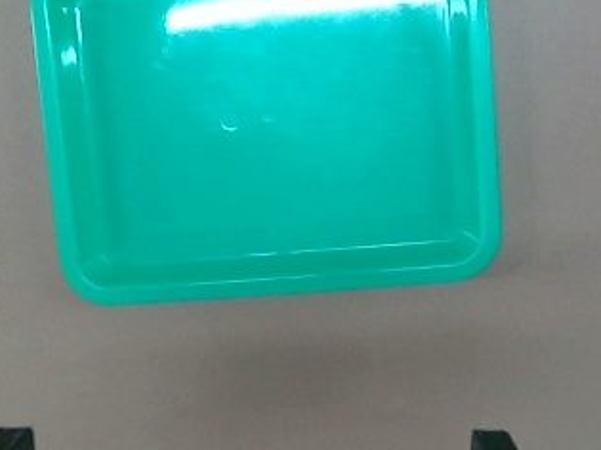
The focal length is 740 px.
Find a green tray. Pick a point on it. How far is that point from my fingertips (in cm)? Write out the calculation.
Where the fingertips would meet: at (255, 447), depth: about 16.4 cm
Green tray: at (268, 103), depth: about 56.5 cm
Forward = object depth - fingertip depth = 56.5 - 16.4 = 40.1 cm
Right of the fingertips: about -1.5 cm
Down from the fingertips: about -11.2 cm
Distance = sqrt(forward^2 + right^2 + down^2) = sqrt(40.1^2 + (-1.5)^2 + (-11.2)^2) = 41.7 cm
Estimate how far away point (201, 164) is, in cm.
57.3
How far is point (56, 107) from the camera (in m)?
0.55
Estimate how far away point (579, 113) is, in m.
0.56
